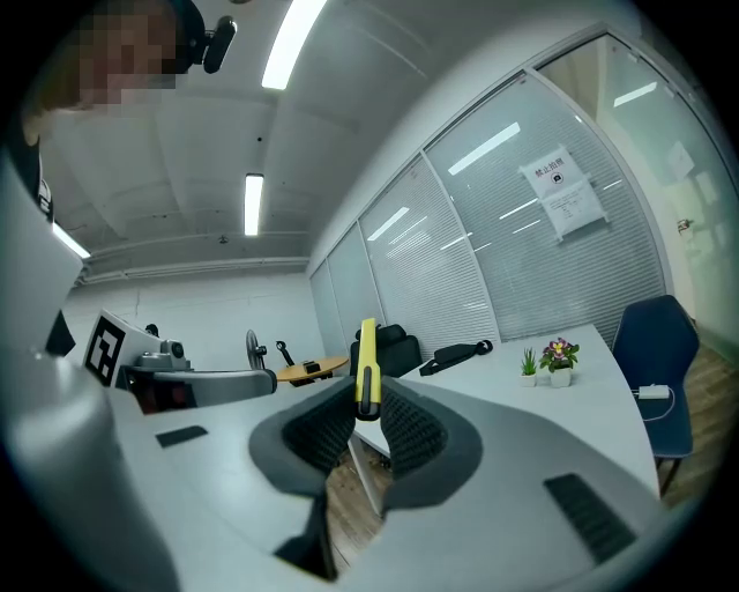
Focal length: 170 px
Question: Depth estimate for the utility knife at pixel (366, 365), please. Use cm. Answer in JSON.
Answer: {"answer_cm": 12.1}

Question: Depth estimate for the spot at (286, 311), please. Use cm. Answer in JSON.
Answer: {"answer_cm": 339.0}

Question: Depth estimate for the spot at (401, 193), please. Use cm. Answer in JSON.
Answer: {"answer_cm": 148.5}

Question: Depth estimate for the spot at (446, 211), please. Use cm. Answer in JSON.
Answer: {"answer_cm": 116.8}

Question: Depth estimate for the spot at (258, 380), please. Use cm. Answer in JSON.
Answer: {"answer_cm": 12.5}

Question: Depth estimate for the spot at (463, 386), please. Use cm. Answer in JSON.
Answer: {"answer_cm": 62.2}

